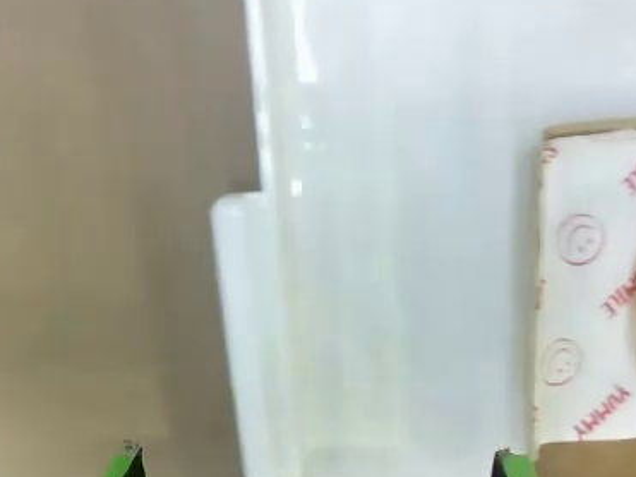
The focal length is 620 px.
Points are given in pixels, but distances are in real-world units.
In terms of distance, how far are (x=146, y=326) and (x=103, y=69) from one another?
9.2 centimetres

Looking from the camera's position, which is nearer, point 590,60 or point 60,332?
point 590,60

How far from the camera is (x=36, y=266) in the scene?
213mm

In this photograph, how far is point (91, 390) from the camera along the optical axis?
0.224 metres

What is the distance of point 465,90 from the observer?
18.9cm

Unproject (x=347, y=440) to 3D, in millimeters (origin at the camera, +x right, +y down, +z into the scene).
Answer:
(11, 72, 215)

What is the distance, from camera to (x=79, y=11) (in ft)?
0.632

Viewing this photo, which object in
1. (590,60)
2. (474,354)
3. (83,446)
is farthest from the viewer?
(83,446)

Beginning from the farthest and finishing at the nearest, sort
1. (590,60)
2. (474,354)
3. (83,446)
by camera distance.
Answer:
(83,446)
(474,354)
(590,60)

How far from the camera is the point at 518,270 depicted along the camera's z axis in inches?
7.93

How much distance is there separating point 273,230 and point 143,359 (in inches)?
3.08

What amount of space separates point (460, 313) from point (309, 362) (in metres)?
0.054

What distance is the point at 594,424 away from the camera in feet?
0.699

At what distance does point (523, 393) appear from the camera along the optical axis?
0.692ft

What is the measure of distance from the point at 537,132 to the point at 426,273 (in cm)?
5.9

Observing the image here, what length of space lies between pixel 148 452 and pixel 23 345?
6.5cm

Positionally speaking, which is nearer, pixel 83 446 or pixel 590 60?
pixel 590 60

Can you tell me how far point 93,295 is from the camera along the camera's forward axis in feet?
0.706

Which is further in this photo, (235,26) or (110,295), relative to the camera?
(110,295)

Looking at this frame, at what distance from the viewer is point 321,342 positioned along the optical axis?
0.207 meters

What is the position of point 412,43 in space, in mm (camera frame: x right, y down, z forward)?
(30, -61, 187)

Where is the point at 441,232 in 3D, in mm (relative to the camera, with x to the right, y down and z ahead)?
(40, -2, 199)

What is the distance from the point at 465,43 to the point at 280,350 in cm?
11.3
